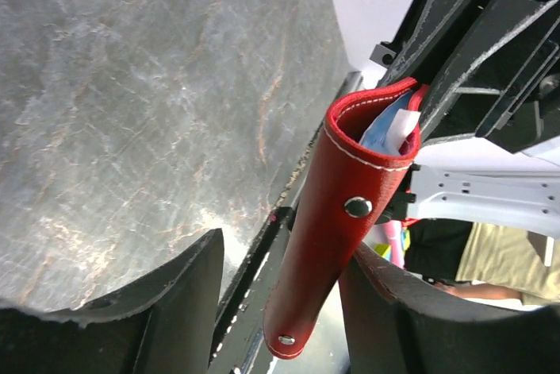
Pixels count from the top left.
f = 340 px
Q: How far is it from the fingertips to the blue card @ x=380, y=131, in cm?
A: 6.8
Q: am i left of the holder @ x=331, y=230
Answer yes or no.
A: yes
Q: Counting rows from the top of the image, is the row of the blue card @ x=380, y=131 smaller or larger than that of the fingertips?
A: smaller
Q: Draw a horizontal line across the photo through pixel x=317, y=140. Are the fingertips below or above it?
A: below
